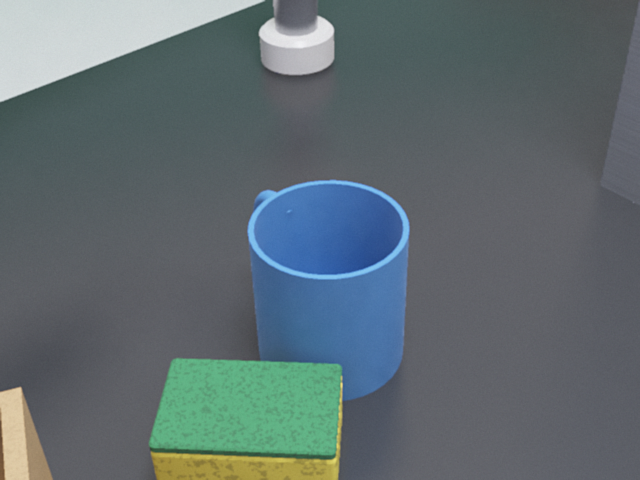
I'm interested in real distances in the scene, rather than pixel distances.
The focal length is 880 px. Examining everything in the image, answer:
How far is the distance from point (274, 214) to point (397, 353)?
109 millimetres

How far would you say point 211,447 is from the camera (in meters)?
0.44

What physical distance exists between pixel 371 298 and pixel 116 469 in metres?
0.17

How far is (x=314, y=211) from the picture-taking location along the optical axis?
52.5cm

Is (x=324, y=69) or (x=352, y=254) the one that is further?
(x=324, y=69)

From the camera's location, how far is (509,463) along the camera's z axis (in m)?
0.47

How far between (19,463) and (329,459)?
14.6 cm

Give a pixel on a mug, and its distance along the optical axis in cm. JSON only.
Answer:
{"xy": [331, 305], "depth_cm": 45.8}

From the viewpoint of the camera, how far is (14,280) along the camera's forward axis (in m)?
0.60

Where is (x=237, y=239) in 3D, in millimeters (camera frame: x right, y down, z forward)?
(-59, 0, 625)

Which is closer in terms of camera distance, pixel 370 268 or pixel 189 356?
pixel 370 268

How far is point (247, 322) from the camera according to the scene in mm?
558

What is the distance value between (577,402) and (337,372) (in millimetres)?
142

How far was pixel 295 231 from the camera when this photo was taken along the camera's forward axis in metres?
0.53

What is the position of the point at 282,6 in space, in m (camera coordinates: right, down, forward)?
(-0.034, -0.210, 0.787)

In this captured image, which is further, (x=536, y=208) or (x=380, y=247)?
(x=536, y=208)

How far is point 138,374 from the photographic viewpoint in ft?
1.72

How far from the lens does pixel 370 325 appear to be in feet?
1.56
